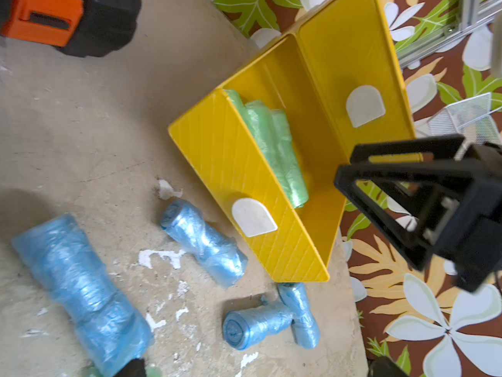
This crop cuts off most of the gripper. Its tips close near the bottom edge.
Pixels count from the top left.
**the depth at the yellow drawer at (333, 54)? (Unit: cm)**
26.2

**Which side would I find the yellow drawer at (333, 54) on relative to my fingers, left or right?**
right

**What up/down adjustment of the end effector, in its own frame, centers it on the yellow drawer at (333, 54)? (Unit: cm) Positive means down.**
-11.4

